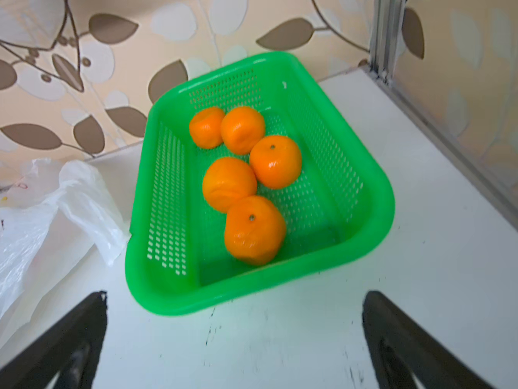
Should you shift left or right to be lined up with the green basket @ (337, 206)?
right
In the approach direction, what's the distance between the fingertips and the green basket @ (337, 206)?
approx. 205 mm
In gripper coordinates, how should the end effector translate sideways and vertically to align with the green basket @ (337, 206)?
right: 130 mm; down: 105 mm
